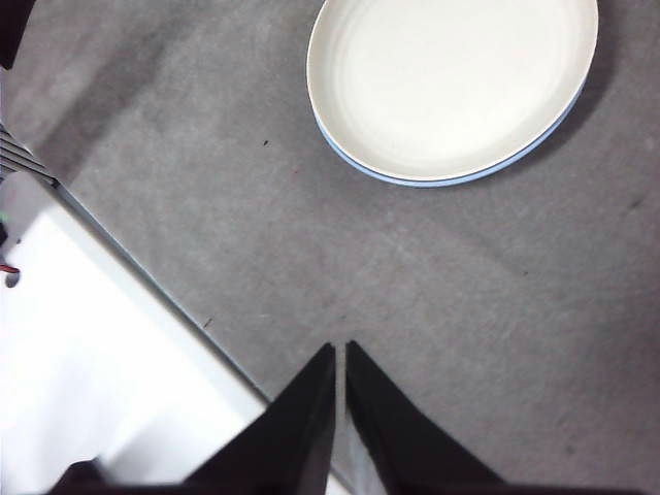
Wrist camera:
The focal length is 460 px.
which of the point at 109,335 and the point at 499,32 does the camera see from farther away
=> The point at 109,335
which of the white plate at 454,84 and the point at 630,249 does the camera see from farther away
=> The white plate at 454,84
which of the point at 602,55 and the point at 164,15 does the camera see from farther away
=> The point at 164,15
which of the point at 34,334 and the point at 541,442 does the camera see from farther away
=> The point at 34,334
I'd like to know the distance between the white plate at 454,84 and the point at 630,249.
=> 16.6 cm
